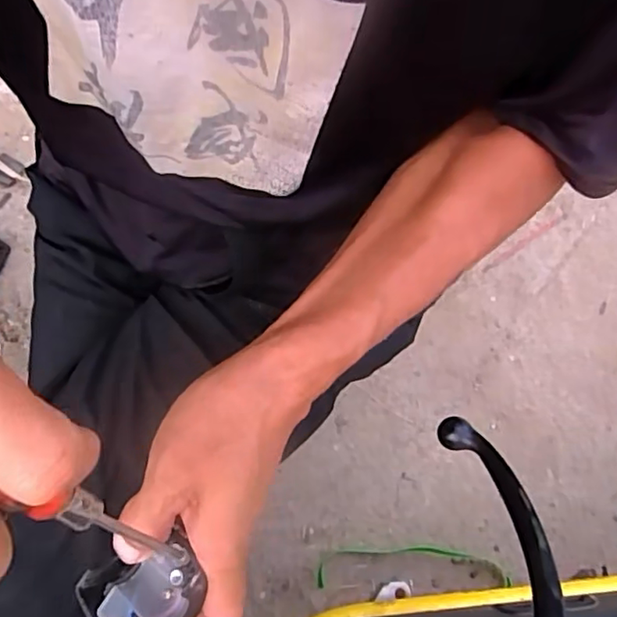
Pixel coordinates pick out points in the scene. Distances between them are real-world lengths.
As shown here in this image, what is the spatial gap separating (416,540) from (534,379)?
0.358m

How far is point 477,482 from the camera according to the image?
100.1cm

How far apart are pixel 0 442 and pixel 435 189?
26.4 cm

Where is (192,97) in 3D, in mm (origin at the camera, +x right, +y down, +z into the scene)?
(-60, -106, 305)

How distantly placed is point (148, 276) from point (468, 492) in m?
0.733

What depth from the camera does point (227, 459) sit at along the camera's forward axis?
270 mm

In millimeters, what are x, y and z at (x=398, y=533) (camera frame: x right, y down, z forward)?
(150, 381, 966)

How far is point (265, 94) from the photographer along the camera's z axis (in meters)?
0.289

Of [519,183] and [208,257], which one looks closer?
[519,183]

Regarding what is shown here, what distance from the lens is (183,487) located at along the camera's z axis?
0.266 meters

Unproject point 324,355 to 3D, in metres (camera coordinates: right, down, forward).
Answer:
(0.008, 0.026, 0.301)

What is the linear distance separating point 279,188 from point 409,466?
0.745m

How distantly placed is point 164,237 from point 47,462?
29.8 cm

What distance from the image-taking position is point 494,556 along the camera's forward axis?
3.181 feet

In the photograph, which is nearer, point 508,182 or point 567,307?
point 508,182

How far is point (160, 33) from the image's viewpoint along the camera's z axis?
271 millimetres

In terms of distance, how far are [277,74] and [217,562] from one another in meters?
0.225

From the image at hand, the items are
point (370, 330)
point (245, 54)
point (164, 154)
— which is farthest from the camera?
point (164, 154)

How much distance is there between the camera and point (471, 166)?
0.333 meters

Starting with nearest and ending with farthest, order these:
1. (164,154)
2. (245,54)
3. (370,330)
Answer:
(245,54)
(370,330)
(164,154)

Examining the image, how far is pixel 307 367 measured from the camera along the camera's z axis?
0.296 m

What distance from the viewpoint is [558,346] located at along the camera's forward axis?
3.496 ft

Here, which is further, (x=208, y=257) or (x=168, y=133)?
(x=208, y=257)
